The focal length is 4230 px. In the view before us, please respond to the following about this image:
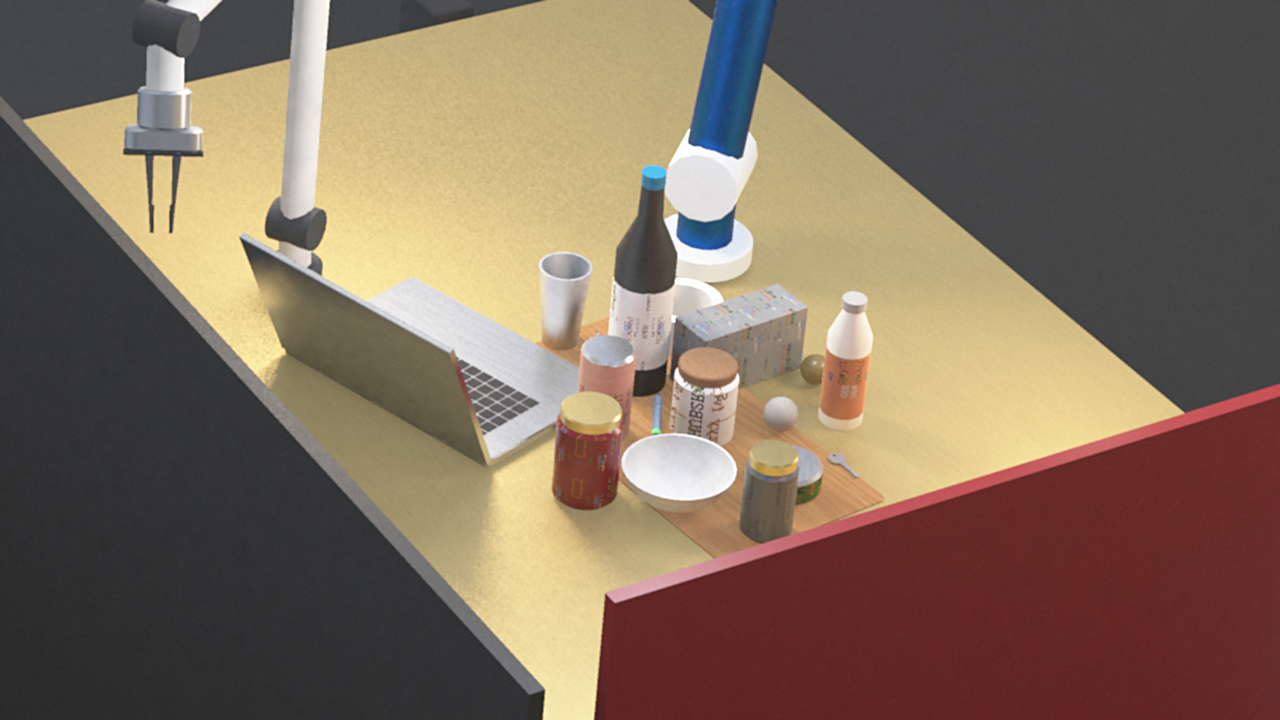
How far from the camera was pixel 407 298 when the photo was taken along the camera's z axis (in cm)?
533.0

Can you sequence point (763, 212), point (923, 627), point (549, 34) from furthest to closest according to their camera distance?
point (549, 34), point (763, 212), point (923, 627)

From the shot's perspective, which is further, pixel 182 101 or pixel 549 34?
pixel 549 34

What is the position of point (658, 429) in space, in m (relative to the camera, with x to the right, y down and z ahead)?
(0.022, 0.084, 5.132)

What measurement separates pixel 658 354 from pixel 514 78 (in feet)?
2.586

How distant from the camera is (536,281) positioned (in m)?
5.411

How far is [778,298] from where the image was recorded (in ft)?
17.216

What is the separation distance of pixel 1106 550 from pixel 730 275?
0.811 meters

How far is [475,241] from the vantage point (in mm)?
5480

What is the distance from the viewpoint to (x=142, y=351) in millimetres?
5110

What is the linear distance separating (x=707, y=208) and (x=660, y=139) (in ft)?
1.213

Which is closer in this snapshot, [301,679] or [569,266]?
[301,679]

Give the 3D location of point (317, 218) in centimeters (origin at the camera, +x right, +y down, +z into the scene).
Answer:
(-40.4, -17.7, 529.4)

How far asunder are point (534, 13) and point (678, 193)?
705 mm

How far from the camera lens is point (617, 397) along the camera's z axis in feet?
16.642

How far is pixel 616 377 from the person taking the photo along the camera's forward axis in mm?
5055

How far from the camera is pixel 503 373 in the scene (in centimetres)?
520.5

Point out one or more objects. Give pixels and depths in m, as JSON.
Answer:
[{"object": "ball", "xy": [780, 414], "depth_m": 5.138}]
